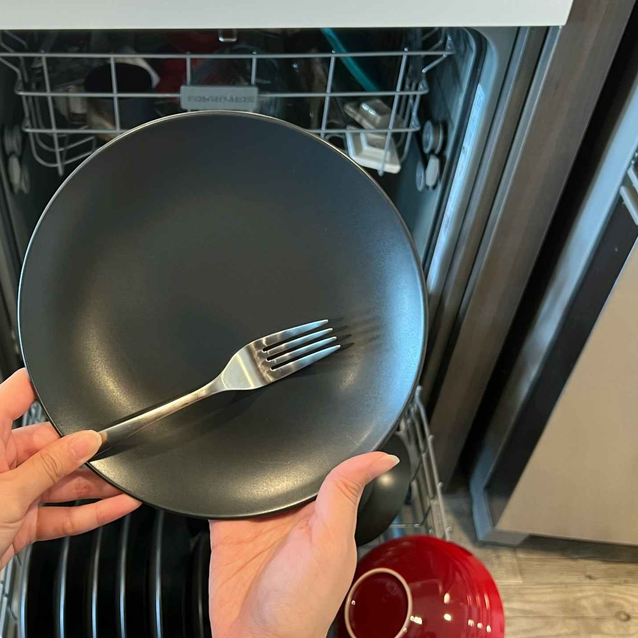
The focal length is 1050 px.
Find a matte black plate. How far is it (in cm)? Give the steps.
Position in the image: (213, 293)
Edges: (60, 191), (390, 432)
Apparent size = √((390 − 60)² + (432 − 191)²) = 409 px
Physical size ≈ 26.3 cm
Depth = focal length × physical size / apparent size = 1050 × 26.3 / 409 = 67.5 cm
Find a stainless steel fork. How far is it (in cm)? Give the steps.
Position in the image: (242, 373)
Edges: (103, 440), (330, 331)
Apparent size = √((330 − 103)² + (440 − 331)²) = 252 px
Physical size ≈ 16.1 cm
Depth = focal length × physical size / apparent size = 1050 × 16.1 / 252 = 67.1 cm
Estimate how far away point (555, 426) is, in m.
0.75
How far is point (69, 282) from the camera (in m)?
0.68
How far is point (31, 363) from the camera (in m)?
0.67
